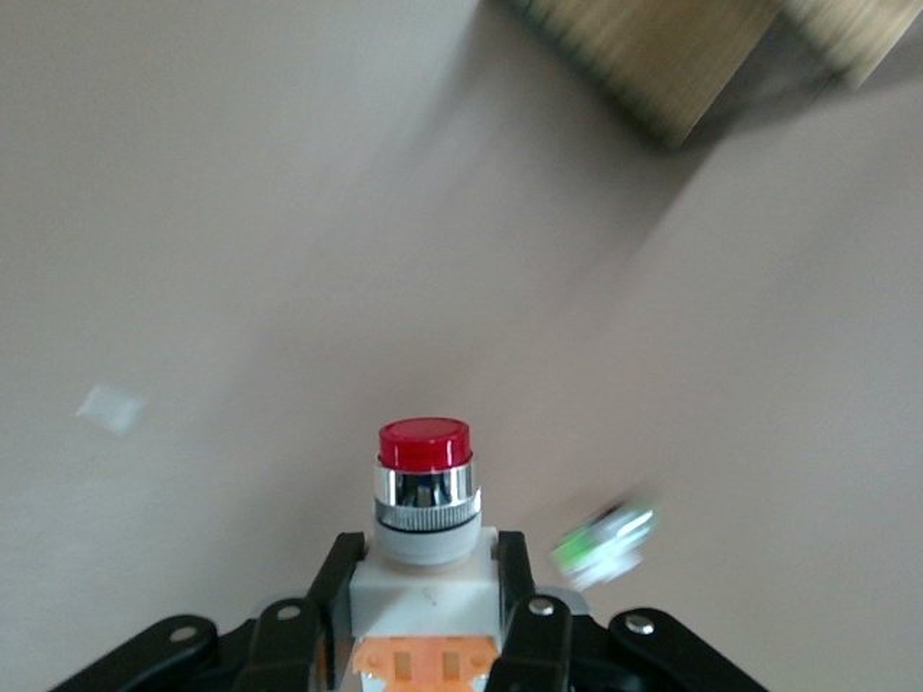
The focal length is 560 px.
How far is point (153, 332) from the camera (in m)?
0.337
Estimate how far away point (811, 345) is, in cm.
41.6
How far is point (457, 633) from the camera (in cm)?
13.9
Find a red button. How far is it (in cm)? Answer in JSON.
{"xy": [418, 446], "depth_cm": 14.4}
